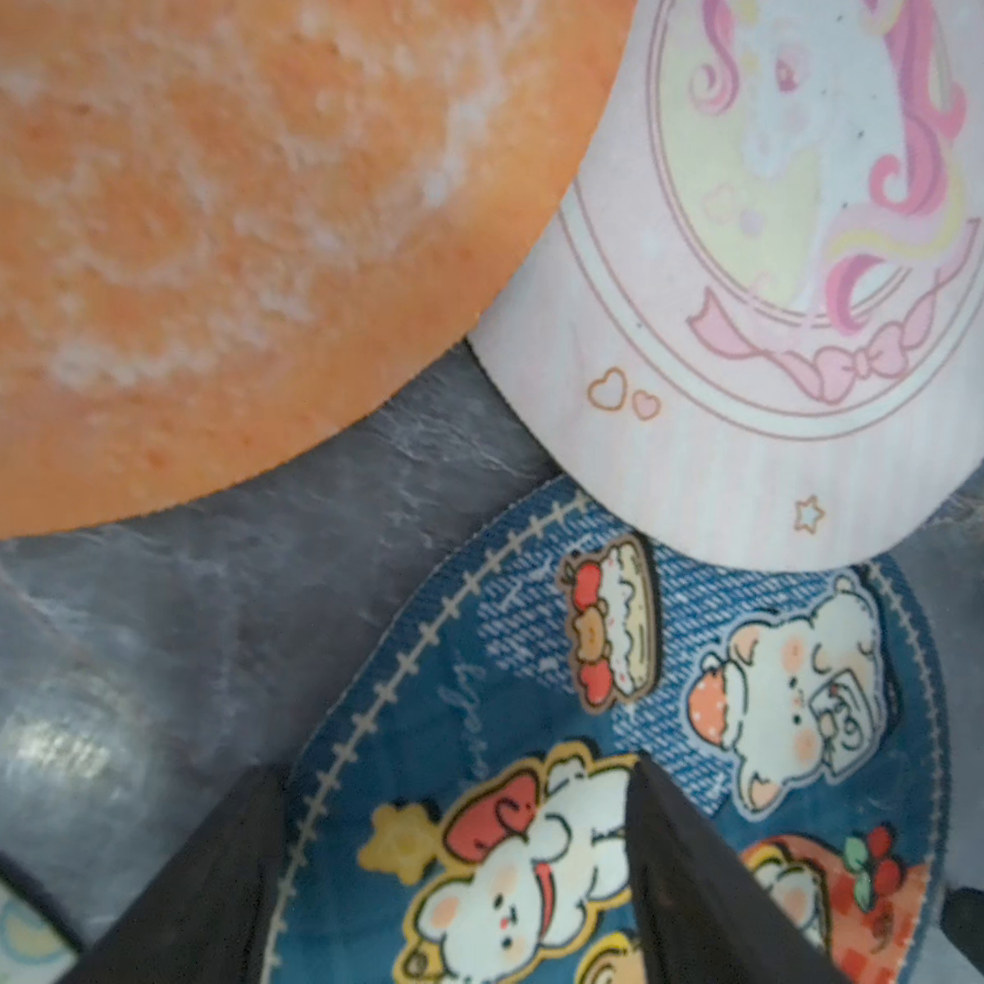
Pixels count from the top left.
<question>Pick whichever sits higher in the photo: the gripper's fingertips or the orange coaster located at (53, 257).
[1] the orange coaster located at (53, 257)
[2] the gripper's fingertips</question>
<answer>1</answer>
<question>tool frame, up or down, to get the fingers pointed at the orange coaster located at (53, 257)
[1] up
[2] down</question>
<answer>1</answer>
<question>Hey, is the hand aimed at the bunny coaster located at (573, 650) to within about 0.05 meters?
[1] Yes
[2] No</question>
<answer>1</answer>
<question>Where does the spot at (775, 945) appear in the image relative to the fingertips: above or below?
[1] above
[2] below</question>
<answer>2</answer>
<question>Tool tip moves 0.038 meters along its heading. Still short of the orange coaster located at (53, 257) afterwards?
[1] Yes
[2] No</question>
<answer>2</answer>
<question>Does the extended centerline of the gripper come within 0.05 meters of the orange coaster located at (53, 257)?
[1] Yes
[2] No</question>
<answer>2</answer>
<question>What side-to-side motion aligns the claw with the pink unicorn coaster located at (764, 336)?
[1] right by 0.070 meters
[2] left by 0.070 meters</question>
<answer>1</answer>
